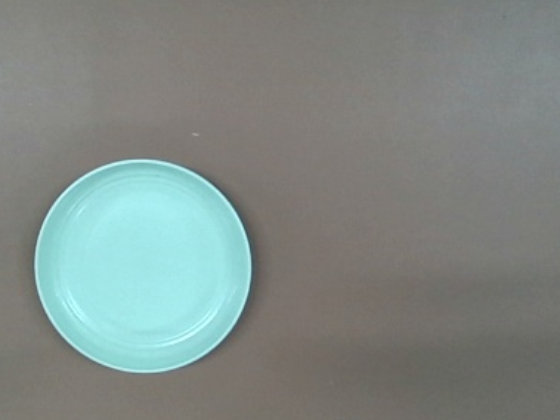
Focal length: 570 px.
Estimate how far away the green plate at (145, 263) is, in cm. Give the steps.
True span ≈ 20.1 cm
Edges: (34, 266), (253, 266)
Span in the image = 253 − 34 = 219 px
Depth = focal length × true span ÷ span in the image = 570 × 20.1 ÷ 219 = 52.3 cm
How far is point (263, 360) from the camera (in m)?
0.56
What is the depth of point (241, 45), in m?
0.52
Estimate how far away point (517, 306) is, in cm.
54.3
